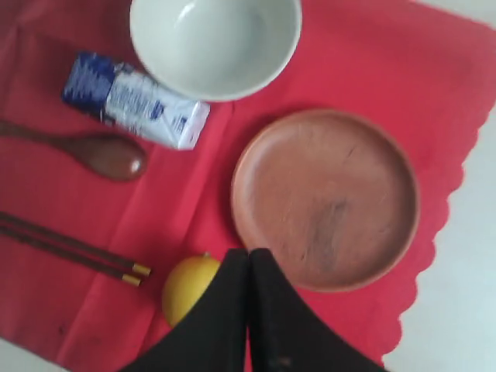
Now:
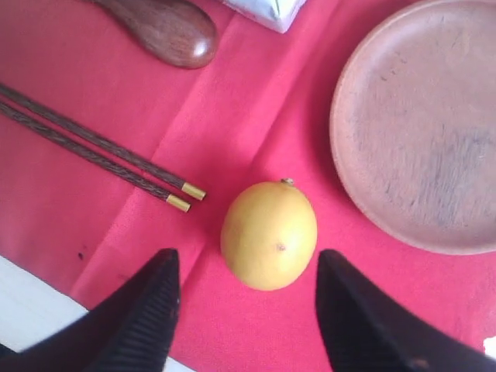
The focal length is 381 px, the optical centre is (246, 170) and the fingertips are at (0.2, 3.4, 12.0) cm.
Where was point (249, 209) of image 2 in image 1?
[175, 281]
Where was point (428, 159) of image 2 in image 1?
[307, 223]
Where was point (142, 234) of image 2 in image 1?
[106, 308]
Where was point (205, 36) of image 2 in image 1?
[137, 158]
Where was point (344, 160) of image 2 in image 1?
[246, 233]
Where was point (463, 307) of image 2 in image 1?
[357, 329]
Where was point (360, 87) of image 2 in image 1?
[250, 180]
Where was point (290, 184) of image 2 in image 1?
[206, 257]
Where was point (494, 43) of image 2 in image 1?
[336, 139]
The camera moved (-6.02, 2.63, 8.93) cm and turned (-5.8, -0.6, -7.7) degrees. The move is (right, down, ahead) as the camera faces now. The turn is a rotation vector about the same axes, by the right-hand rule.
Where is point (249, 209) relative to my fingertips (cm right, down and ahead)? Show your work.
In image 1: (175, 281)
Lens distortion: small
With the camera's turn undone = (175, 281) rotated by (5.8, 0.6, 7.7) degrees = (169, 230)
Parallax in x = 169 − 249 = -80 px
Pixels from centre = 169 − 246 = -77 px
Depth = (focal length × move right − pixels from centre × move ahead) / parallax = (381 × (-6.02) − (-77) × 8.93) / (-80) = (-2293.62 − (-687.61)) / (-80) = -1606.01 / (-80) = 20.1 cm
Right of the camera = (x − centre x) × depth / focal length = (249 − 246) × 20.1 / 381 = 0.2 cm
Down from the camera = (y − centre y) × depth / focal length = (209 − 170) × 20.1 / 381 = 2.1 cm
Offset = (right, down, depth) − fingertips = (0.2, 2.1, 20.1) − (0.2, 3.4, 12.0) = (0.0, -1.3, 8.1) cm
Would the fingertips close on that exact spot? no
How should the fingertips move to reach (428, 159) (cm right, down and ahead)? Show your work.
In image 1: (307, 223)
Lens distortion: small
With the camera's turn undone = (307, 223) rotated by (5.8, 0.6, 7.7) degrees = (305, 192)
Parallax in x = 305 − 428 = -123 px
Pixels from centre = 305 − 246 = 59 px
Depth = (focal length × move right − pixels from centre × move ahead) / parallax = (381 × (-6.02) − 59 × 8.93) / (-123) = (-2293.62 − 526.87) / (-123) = -2820.49 / (-123) = 22.9 cm
Right of the camera = (x − centre x) × depth / focal length = (428 − 246) × 22.9 / 381 = 10.9 cm
Down from the camera = (y − centre y) × depth / focal length = (159 − 170) × 22.9 / 381 = -0.7 cm
Offset = (right, down, depth) − fingertips = (10.9, -0.7, 22.9) − (0.2, 3.4, 12.0) = (10.7, -4.1, 10.9) cm
Would the fingertips close on that exact spot? no
